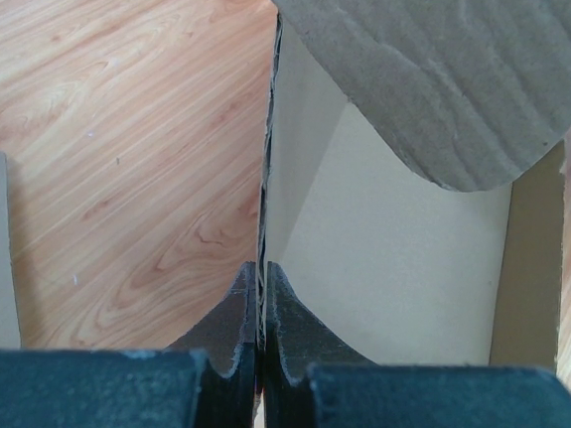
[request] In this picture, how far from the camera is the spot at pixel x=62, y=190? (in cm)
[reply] 32.3 cm
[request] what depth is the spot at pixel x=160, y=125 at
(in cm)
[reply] 36.8 cm
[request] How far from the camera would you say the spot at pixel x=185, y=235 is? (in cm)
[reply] 32.7 cm
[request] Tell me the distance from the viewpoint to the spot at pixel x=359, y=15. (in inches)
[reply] 4.3 in
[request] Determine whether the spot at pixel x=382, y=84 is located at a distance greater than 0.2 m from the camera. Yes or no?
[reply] no
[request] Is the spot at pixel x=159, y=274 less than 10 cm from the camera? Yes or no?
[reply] no
